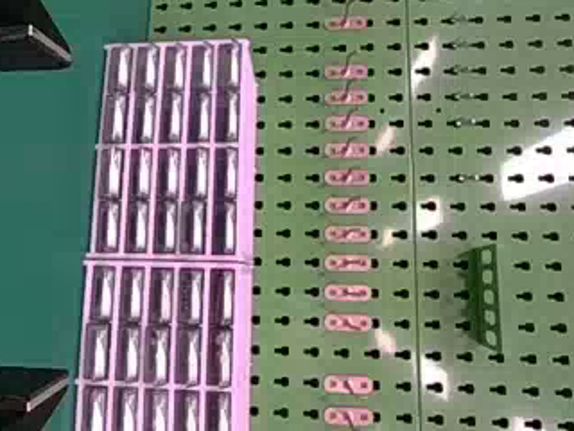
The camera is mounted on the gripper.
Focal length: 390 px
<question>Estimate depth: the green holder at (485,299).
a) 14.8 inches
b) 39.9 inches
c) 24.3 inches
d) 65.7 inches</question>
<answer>c</answer>
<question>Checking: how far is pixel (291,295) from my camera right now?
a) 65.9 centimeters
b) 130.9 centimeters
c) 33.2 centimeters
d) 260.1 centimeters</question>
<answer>a</answer>
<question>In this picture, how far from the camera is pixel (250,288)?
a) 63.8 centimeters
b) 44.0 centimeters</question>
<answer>a</answer>
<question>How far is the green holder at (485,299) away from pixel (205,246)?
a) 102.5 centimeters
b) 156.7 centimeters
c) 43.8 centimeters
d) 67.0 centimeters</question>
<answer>c</answer>
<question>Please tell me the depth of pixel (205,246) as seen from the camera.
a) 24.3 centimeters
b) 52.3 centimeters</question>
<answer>b</answer>
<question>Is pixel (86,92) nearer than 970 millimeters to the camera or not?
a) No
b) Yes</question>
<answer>b</answer>
